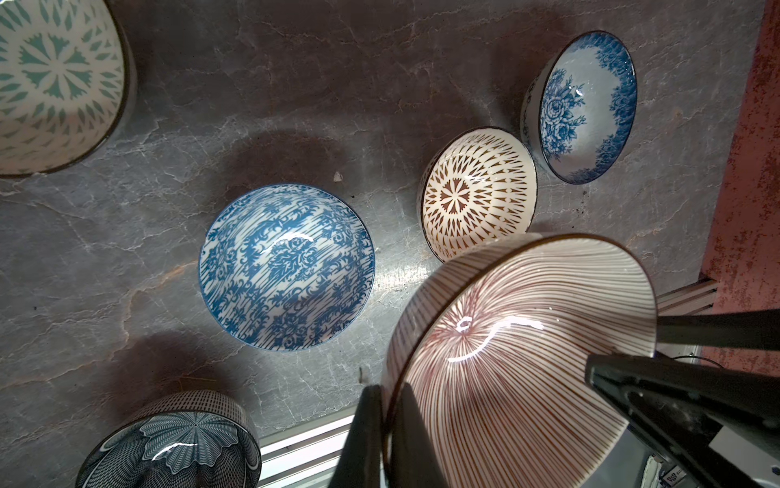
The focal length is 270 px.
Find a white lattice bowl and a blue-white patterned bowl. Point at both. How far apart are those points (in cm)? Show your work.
White lattice bowl: at (477, 185), depth ≈ 27.2 cm
Blue-white patterned bowl: at (288, 248), depth ≈ 23.6 cm
Difference across the image ≈ 18.4 cm
Depth difference = 27.2 − 23.6 = 3.6 cm
Distance = √(difference across the image² + depth difference²) = √(18.4² + 3.6²) = 18.7 cm
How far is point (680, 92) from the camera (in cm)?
35.6
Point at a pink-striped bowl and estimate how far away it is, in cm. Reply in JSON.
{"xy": [532, 302], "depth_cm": 13.2}
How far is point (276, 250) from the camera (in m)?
0.23
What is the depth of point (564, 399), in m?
0.13
